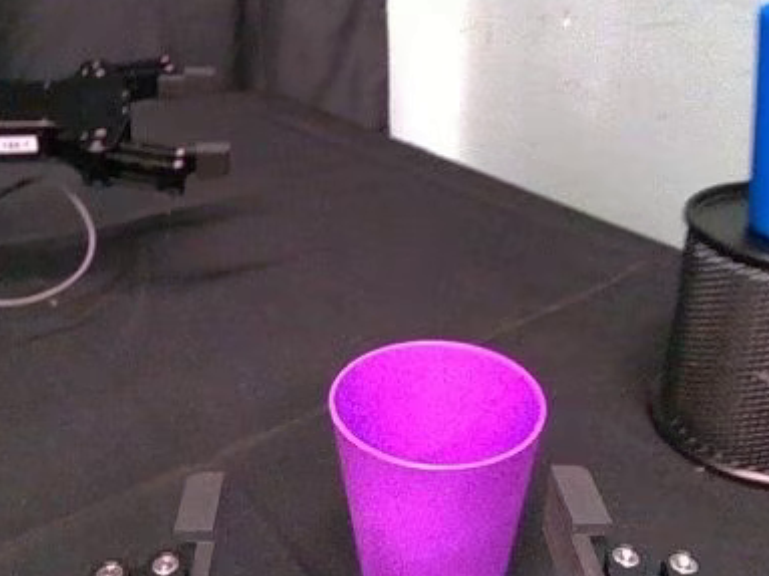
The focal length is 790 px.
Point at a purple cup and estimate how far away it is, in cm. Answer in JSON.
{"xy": [440, 420], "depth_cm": 27.0}
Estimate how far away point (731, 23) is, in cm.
72.1
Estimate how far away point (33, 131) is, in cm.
41.1
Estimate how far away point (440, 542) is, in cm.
21.7
